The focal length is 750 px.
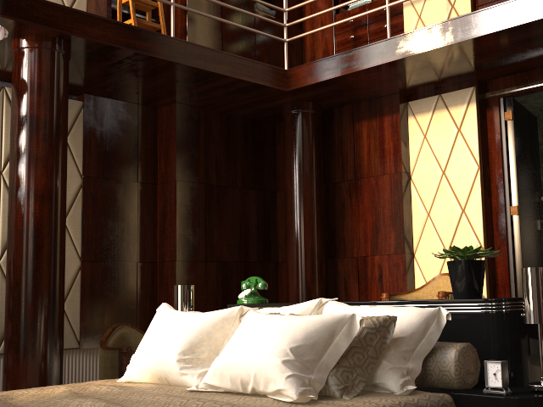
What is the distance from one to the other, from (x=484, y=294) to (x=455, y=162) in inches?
38.1

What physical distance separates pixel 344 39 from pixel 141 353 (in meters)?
4.12

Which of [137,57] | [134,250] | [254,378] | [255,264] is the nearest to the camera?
[254,378]

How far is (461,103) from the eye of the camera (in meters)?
5.32

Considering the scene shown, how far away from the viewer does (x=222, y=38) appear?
602cm

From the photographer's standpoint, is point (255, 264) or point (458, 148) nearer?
point (458, 148)

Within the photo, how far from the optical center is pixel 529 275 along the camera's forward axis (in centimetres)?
236

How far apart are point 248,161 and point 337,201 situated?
853 millimetres

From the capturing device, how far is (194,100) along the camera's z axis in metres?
5.82

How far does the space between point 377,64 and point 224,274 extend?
2.12 m

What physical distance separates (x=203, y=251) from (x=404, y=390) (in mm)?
3702

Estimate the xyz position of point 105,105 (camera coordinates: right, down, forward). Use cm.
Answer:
(-123, -73, 572)

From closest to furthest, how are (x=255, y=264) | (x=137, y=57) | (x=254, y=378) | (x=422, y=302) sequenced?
(x=254, y=378)
(x=422, y=302)
(x=137, y=57)
(x=255, y=264)

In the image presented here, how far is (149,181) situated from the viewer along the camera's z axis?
592 cm

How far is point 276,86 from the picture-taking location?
5500 millimetres

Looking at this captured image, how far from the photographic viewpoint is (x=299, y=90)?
219 inches

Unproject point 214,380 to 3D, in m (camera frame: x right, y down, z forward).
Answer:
(-0.18, 0.57, 2.46)

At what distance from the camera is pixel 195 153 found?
595 cm

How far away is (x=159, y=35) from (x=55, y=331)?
1.92 metres

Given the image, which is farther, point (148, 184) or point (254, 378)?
point (148, 184)

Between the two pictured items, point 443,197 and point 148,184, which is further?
point 148,184

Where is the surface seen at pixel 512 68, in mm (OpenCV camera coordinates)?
(1652, -928, 5030)

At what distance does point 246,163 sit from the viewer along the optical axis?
20.7 feet
